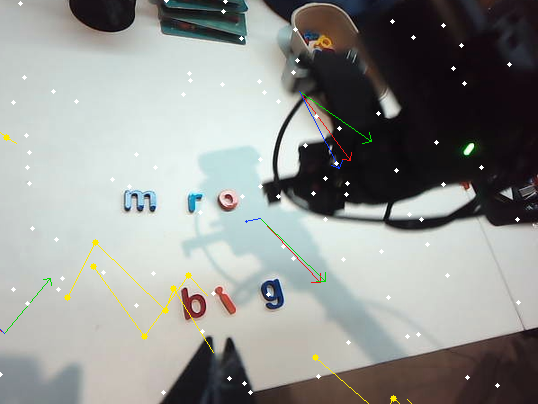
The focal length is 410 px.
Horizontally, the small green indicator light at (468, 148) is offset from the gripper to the right.
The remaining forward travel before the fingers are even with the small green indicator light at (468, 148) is 0.136 m.
